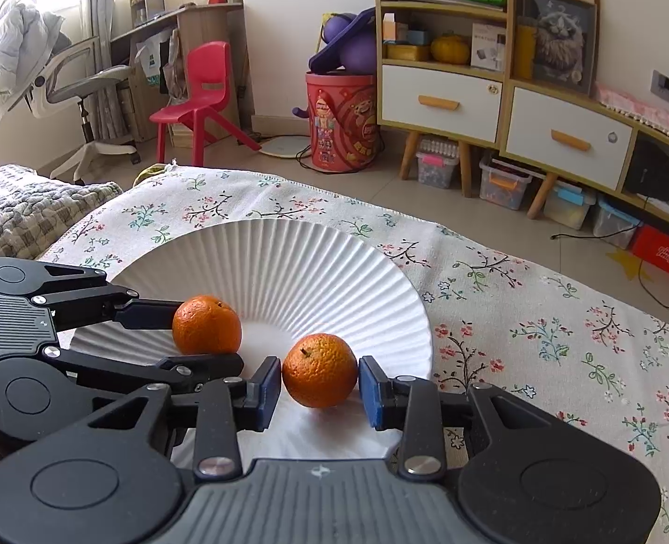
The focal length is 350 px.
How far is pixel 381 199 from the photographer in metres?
1.05

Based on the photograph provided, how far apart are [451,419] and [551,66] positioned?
1210 mm

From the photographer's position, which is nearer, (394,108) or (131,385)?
(131,385)

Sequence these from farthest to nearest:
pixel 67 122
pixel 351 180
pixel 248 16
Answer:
1. pixel 67 122
2. pixel 248 16
3. pixel 351 180

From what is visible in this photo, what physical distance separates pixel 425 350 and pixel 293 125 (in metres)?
1.52

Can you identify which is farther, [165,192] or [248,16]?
[248,16]

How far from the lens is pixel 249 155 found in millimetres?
1359

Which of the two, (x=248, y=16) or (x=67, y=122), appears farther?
(x=67, y=122)

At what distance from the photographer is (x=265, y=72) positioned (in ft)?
4.65

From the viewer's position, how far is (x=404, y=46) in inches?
33.92

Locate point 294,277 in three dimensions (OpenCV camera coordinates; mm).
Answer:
(-27, 4, 238)

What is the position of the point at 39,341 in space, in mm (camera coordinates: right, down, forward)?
(-122, 28, 103)

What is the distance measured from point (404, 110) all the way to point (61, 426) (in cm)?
107.4

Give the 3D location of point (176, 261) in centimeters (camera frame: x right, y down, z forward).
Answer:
(-11.5, -0.8, 23.6)

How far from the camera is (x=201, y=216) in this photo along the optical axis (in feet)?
1.11

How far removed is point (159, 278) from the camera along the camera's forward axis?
0.23 metres

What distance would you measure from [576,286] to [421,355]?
209 mm

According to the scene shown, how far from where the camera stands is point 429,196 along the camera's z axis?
1.07m

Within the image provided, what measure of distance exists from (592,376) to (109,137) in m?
2.21

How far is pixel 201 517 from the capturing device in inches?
1.58

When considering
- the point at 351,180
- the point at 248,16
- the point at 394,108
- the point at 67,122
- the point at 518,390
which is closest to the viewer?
the point at 518,390

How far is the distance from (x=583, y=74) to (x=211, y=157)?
1458mm

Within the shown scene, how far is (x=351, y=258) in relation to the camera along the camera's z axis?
231mm
